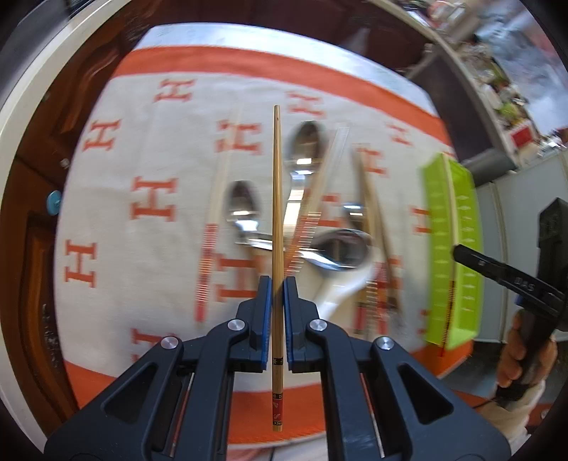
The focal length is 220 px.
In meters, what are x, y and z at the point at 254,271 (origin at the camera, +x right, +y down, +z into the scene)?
(-0.022, 0.045, 0.198)

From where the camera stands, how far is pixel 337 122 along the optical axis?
0.27m

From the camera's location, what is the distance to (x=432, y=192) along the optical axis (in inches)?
10.90

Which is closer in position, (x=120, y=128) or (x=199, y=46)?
(x=120, y=128)

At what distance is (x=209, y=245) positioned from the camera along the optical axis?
193 millimetres

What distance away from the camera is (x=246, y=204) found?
20.2 cm

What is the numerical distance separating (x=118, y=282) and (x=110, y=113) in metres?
0.20

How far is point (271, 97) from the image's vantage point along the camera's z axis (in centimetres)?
25.1

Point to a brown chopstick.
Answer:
(277, 199)

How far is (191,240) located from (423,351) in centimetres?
34.6

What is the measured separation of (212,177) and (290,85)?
0.593 feet

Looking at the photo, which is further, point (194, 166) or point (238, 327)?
point (194, 166)

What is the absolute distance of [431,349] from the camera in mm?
232

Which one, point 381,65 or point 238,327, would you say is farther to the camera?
point 381,65

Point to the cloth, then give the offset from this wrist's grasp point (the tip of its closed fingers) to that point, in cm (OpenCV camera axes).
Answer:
[117,213], offset (-15.8, -4.4, 4.3)

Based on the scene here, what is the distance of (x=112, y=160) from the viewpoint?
0.18 metres

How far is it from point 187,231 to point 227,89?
0.18 meters

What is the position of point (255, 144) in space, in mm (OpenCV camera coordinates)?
(-25, -86, 229)

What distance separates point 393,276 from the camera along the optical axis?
24.0 centimetres
